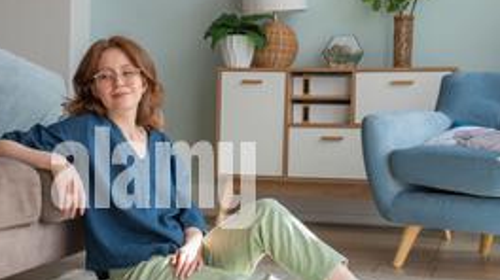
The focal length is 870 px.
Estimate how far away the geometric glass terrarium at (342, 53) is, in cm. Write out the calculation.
Endpoints: (322, 51), (364, 51)
Real span ≈ 21.9 cm
Apparent span = 364 - 322 = 42 px
Distance = focal length × real span / apparent span = 870 × 21.9 / 42 = 453.6 cm
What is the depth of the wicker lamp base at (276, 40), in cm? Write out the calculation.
Endpoints: (276, 18), (276, 69)
Real span ≈ 27.3 cm
Apparent span = 69 - 18 = 51 px
Distance = focal length × real span / apparent span = 870 × 27.3 / 51 = 465.7 cm
